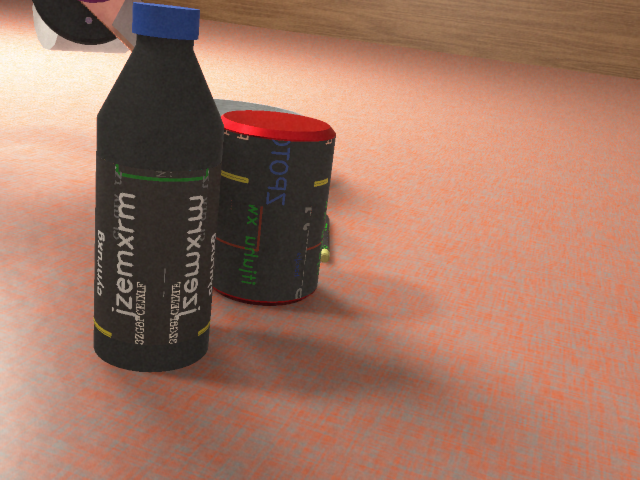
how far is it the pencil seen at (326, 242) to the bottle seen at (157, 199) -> Around 9.4 inches.
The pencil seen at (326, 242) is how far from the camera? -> Around 21.5 inches.
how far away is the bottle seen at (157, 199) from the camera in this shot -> Around 12.6 inches.
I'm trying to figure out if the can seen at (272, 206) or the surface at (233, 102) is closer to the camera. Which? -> The can seen at (272, 206).
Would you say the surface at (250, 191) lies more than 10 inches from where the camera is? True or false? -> True.
